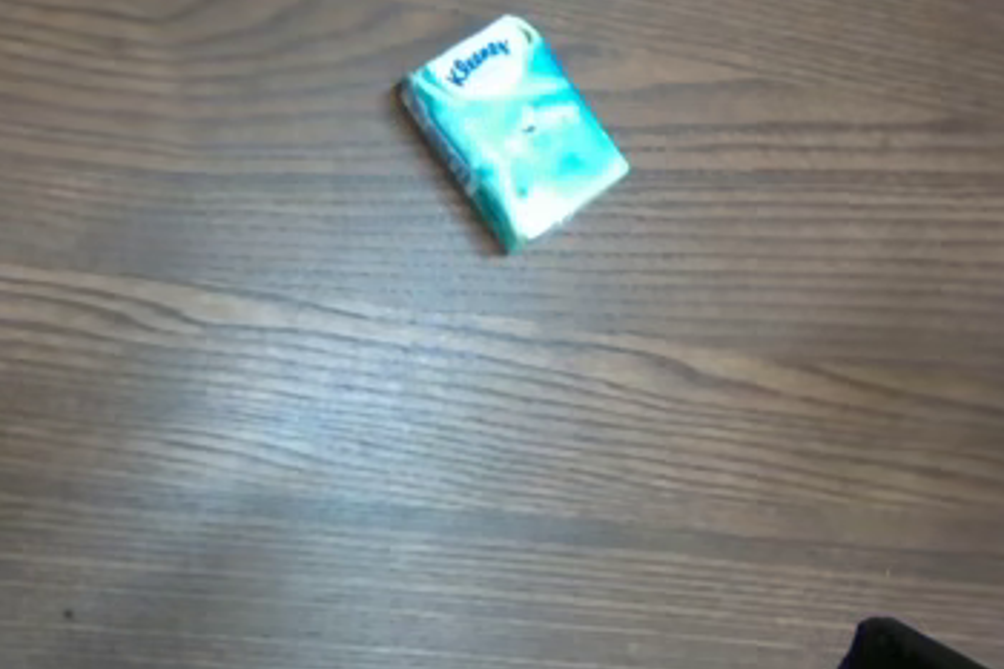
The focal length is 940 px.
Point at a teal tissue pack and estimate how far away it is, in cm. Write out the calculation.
Position in the image: (517, 133)
Endpoints: (457, 48), (571, 216)
Size in pixels = √((571 − 457)² + (216 − 48)²) = 203 px
True size ≈ 7.4 cm
Distance from the camera = focal length × true size ÷ size in pixels = 940 × 7.4 ÷ 203 = 34.3 cm
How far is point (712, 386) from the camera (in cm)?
37.3
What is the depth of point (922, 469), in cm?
39.0
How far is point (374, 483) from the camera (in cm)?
33.9
